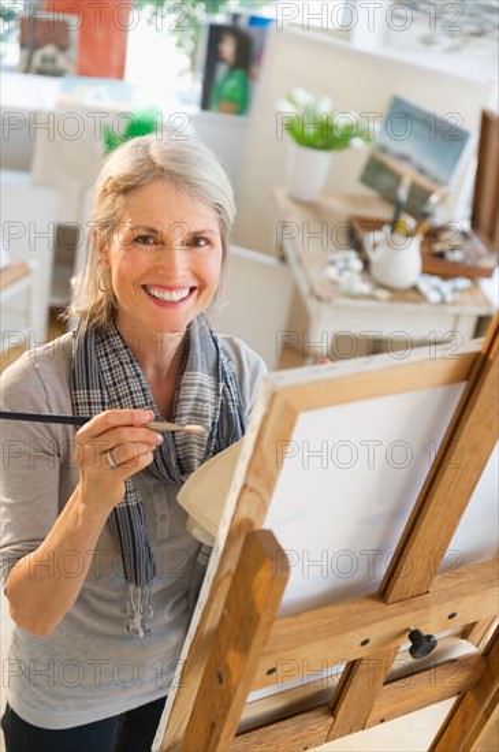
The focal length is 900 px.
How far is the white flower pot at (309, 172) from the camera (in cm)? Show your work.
Opposite edges: (311, 148), (298, 200)
Actual size across the view ≈ 17.5 cm
Size in the image = √((311 − 298)² + (200 − 148)²) = 54 px
Depth = focal length × actual size / size in the image = 900 × 17.5 / 54 = 291.7 cm
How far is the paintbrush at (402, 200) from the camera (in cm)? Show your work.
Opposite edges: (407, 175), (392, 231)
Actual size across the view ≈ 17.9 cm
Size in the image = √((407 − 392)² + (231 − 175)²) = 58 px
Depth = focal length × actual size / size in the image = 900 × 17.9 / 58 = 277.8 cm
